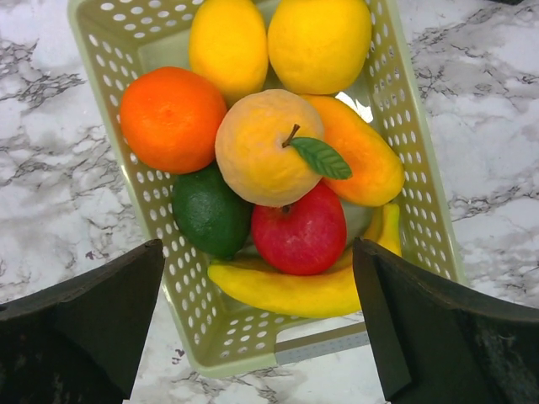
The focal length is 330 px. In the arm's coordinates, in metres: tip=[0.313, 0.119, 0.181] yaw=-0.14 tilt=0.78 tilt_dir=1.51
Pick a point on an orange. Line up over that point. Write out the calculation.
Orange: at (173, 111)
Going straight down, the gripper lands at: (275, 218)
Gap right in the image ~ -0.063 m
Gap up in the image ~ 0.074 m
Image right, in the arm's axes = (cos(yaw), sin(yaw)) = (cos(-0.14), sin(-0.14)) = (0.990, -0.140)
Image up, in the arm's axes = (-sin(yaw), cos(yaw)) = (0.140, 0.990)
Move = gap right * image right + gap up * image up = -0.063 * (0.990, -0.140) + 0.074 * (0.140, 0.990) = (-0.052, 0.082) m
Goal = tip + move = (0.313, 0.119) + (-0.052, 0.082) = (0.261, 0.201) m
Length of the move = sqrt((-0.052)**2 + 0.082**2) = 0.097 m
Lined up before moving (within 0.02 m)? 0.097 >= 0.02, so no
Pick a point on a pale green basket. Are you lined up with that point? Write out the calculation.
Pale green basket: at (128, 38)
Going straight down, the gripper lands at: (275, 218)
Gap right in the image ~ -0.126 m
Gap up in the image ~ 0.150 m
Image right, in the arm's axes = (cos(yaw), sin(yaw)) = (cos(-0.14), sin(-0.14)) = (0.990, -0.140)
Image up, in the arm's axes = (-sin(yaw), cos(yaw)) = (0.140, 0.990)
Move = gap right * image right + gap up * image up = -0.126 * (0.990, -0.140) + 0.150 * (0.140, 0.990) = (-0.104, 0.166) m
Goal = tip + move = (0.313, 0.119) + (-0.104, 0.166) = (0.209, 0.285) m
Length of the move = sqrt((-0.104)**2 + 0.166**2) = 0.196 m
Lined up (within 0.02 m)? 0.196 >= 0.02, so no
